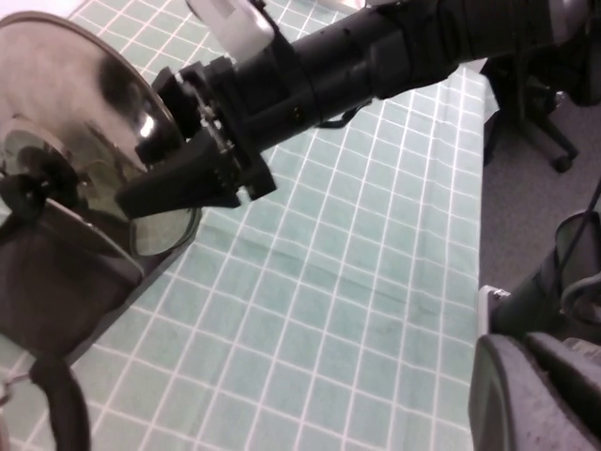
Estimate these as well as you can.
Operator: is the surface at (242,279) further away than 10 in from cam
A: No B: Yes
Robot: B: Yes
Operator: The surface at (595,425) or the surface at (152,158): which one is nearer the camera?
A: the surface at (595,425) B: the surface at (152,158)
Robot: A: the surface at (595,425)
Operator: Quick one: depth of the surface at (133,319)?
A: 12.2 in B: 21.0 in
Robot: B: 21.0 in
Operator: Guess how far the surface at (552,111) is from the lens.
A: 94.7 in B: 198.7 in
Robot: A: 94.7 in
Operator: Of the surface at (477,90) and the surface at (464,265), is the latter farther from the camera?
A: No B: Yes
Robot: A: No
